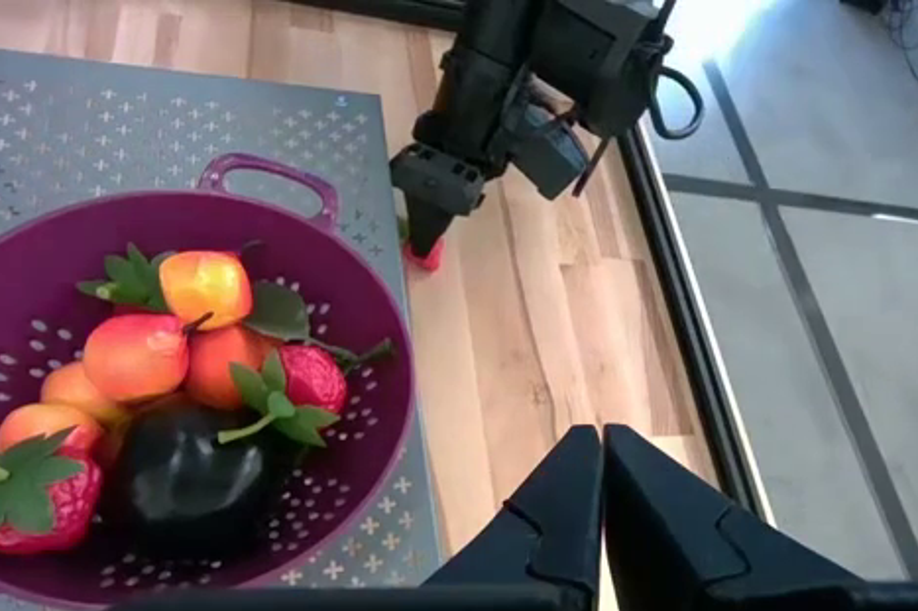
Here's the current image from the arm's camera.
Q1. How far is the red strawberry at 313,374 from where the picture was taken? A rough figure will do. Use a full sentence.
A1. The estimated depth of the red strawberry at 313,374 from the camera is 216 mm.

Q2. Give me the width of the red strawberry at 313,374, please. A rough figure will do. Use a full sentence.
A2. The red strawberry at 313,374 is roughly 20 mm across.

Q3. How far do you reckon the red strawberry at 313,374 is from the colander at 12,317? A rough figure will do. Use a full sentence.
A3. The actual distance between the red strawberry at 313,374 and the colander at 12,317 is close to 102 mm.

